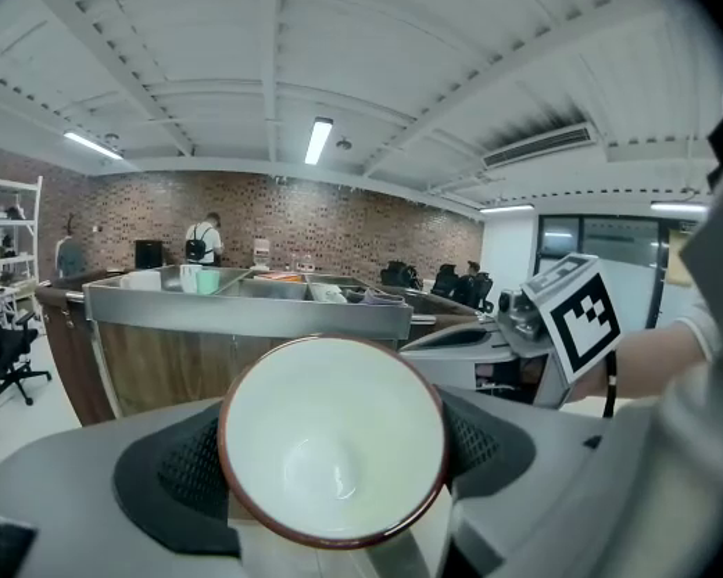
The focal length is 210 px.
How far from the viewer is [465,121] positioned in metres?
1.993

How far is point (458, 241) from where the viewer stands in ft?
16.087

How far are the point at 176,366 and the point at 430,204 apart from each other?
4.860 metres

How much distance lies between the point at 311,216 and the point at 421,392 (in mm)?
3828

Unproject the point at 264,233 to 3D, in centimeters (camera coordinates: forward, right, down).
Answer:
(330.0, -165.5, -97.0)

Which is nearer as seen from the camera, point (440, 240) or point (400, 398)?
point (400, 398)

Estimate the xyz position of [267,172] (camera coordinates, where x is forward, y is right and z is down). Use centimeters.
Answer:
(308.9, -157.0, -202.2)

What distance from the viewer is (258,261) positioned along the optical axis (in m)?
3.142

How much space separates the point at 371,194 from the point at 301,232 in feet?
5.083

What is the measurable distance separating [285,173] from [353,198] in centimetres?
132.4

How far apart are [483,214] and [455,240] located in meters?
1.140

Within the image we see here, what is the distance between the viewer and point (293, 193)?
3373 millimetres

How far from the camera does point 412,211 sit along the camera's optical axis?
14.132 ft

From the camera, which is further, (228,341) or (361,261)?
(361,261)

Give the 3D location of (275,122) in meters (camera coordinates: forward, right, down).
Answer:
(1.970, -0.965, -2.003)

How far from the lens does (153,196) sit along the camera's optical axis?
2.404 meters

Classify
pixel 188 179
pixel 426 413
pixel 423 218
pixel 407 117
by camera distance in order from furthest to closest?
1. pixel 423 218
2. pixel 188 179
3. pixel 407 117
4. pixel 426 413

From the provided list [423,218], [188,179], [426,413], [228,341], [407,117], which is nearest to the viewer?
[426,413]

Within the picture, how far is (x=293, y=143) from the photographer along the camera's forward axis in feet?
9.397

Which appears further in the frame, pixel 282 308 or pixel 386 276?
pixel 386 276

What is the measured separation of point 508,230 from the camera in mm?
4514

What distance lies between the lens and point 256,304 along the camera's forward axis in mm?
354

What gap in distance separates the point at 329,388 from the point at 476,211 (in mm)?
5910
